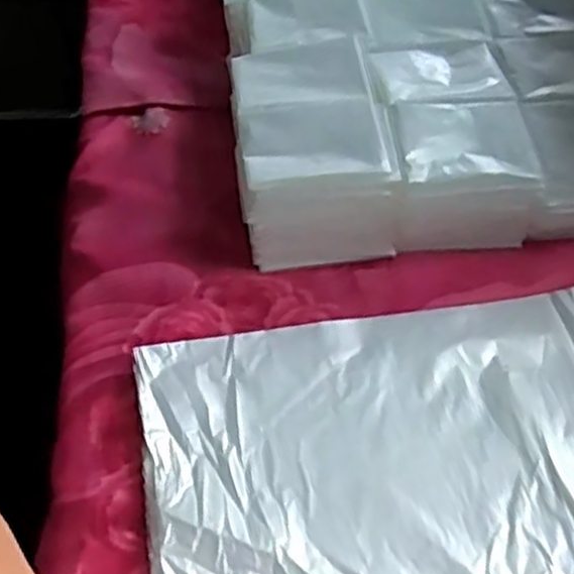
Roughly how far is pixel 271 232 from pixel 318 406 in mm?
108

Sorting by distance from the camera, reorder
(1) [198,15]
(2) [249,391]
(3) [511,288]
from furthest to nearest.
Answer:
(1) [198,15]
(3) [511,288]
(2) [249,391]

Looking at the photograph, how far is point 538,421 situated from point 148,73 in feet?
1.28

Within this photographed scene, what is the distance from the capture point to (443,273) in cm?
47.4

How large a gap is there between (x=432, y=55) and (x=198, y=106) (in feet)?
0.58

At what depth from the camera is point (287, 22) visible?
1.740ft

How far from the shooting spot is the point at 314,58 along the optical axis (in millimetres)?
504

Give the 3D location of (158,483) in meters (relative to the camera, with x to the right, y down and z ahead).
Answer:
(-0.063, 0.097, 0.387)

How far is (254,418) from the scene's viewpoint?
0.41 metres

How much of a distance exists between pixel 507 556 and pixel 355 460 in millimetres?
85

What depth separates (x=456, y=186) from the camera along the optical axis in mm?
449

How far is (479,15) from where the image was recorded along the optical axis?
0.54 meters

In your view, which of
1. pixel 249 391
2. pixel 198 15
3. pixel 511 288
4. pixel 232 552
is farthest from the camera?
pixel 198 15

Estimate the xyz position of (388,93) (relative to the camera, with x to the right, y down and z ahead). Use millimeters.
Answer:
(64, -123, 482)

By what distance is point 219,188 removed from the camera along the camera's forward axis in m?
0.51

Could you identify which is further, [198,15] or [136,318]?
[198,15]

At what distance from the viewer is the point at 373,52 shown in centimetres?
50.8

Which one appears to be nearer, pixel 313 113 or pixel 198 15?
pixel 313 113

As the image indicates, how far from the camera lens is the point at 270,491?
39.1 centimetres

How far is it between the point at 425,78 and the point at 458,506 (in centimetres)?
26.8

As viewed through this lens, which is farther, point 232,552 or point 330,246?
point 330,246

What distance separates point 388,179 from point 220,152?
139 millimetres

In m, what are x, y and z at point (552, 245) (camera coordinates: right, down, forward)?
(0.170, -0.026, 0.489)
